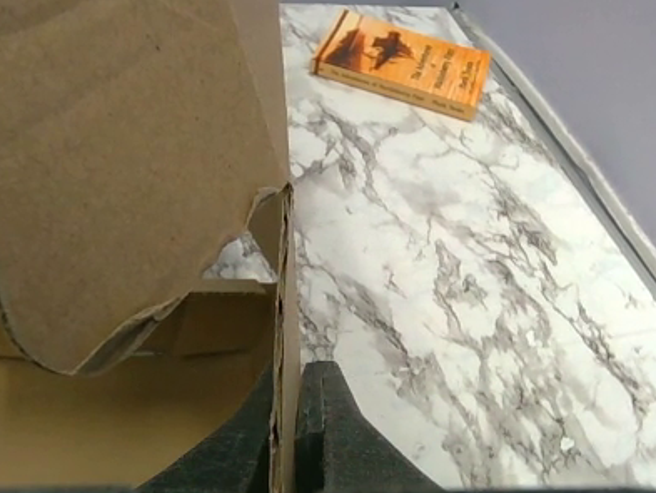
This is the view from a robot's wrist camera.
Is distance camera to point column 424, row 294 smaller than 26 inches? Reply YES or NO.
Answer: YES
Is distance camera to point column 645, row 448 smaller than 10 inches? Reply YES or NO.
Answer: NO
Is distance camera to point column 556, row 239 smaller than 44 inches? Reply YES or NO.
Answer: YES
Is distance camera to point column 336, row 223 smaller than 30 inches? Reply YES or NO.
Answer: YES
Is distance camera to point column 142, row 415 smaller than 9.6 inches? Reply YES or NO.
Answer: NO
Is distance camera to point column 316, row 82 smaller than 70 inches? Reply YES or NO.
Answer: YES
